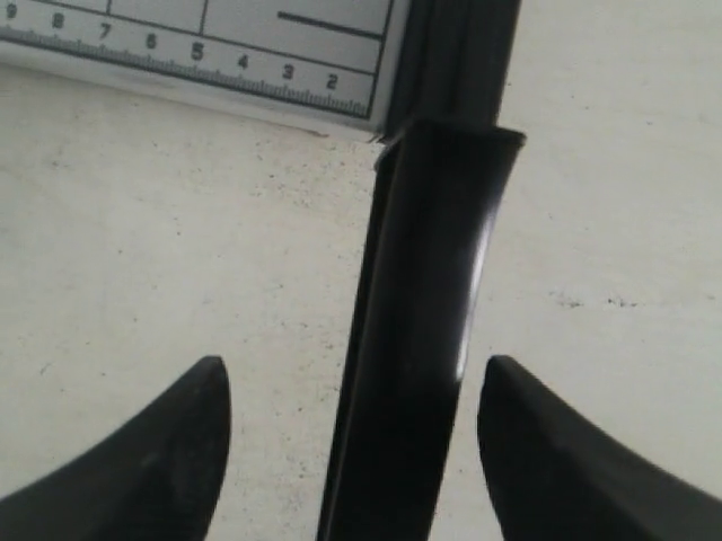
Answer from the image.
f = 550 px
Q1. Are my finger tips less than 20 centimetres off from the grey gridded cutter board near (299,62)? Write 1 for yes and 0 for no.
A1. 1

